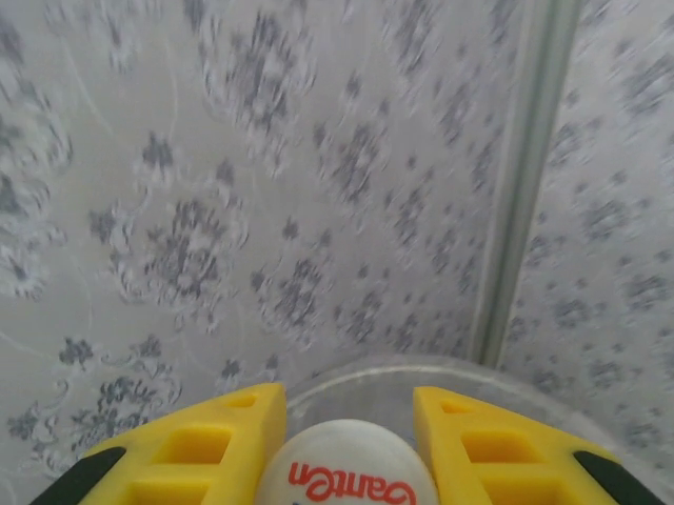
depth reading for the spot at pixel (474, 114) - 34 centimeters
depth reading for the bottle at (348, 475) - 7 centimeters
depth reading for the spot at pixel (266, 381) - 27 centimeters
